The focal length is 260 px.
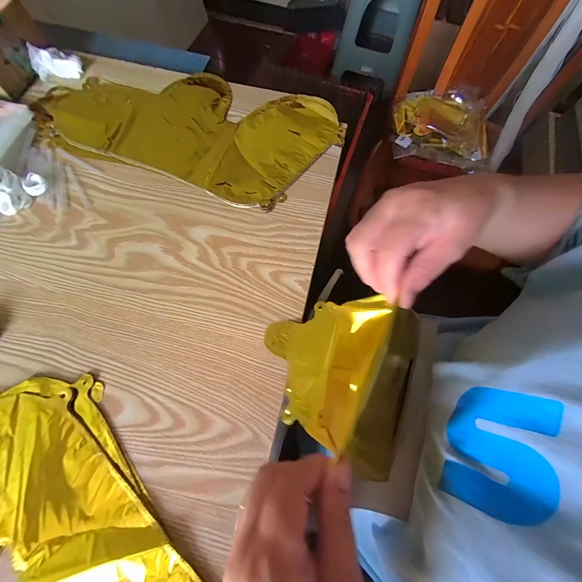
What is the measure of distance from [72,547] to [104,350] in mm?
172

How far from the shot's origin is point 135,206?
360mm

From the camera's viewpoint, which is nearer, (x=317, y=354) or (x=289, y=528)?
(x=289, y=528)

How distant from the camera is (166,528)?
0.24 metres

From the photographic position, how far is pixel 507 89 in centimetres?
81.6

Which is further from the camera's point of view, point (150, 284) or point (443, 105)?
point (443, 105)

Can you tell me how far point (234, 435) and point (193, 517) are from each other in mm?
76

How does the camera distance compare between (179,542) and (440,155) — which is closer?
(179,542)

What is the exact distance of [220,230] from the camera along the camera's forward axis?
34.9 centimetres

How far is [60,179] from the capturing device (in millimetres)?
371

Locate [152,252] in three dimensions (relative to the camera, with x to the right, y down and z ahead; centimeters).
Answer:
(-17.7, -4.9, 33.7)

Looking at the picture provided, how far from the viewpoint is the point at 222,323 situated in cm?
30.9

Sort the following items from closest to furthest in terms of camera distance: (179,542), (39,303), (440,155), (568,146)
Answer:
(179,542) → (39,303) → (440,155) → (568,146)

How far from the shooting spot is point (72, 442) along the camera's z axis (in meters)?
0.26

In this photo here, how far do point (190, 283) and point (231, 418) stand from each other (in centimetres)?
16.3

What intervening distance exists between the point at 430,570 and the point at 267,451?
0.15m

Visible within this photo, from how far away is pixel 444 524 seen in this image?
0.17m

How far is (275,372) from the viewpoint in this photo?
29.2 centimetres

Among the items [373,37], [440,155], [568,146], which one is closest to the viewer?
[440,155]

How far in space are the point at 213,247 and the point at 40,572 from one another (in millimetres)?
338

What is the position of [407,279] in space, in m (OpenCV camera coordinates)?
(0.083, -0.008, 0.189)

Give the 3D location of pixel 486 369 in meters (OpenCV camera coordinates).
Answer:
(0.138, 0.055, 0.186)

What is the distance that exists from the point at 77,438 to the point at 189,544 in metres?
0.15
